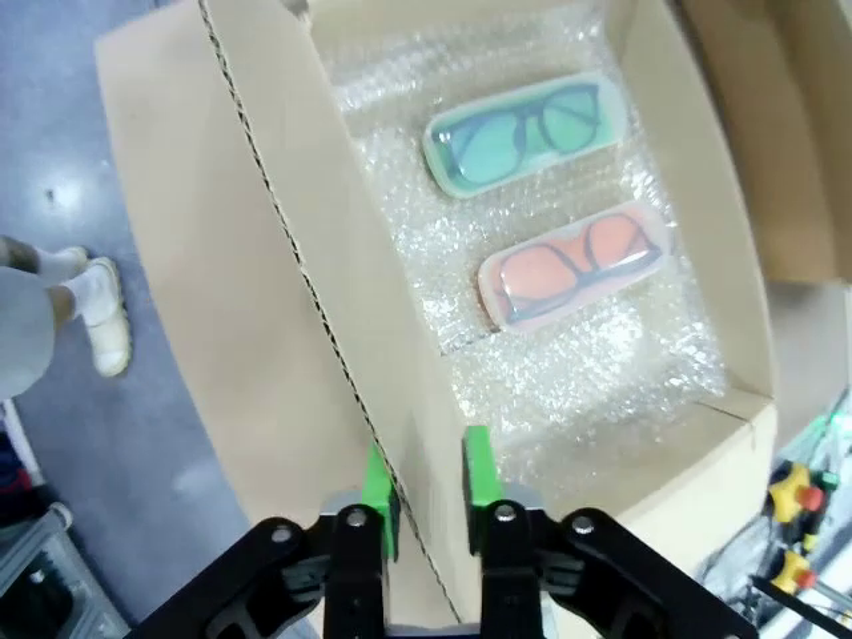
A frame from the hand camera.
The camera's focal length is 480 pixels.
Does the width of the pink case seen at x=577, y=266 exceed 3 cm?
Yep.
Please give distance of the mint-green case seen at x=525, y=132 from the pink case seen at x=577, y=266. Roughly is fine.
11 cm.
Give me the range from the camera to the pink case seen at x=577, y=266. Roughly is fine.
36 cm.
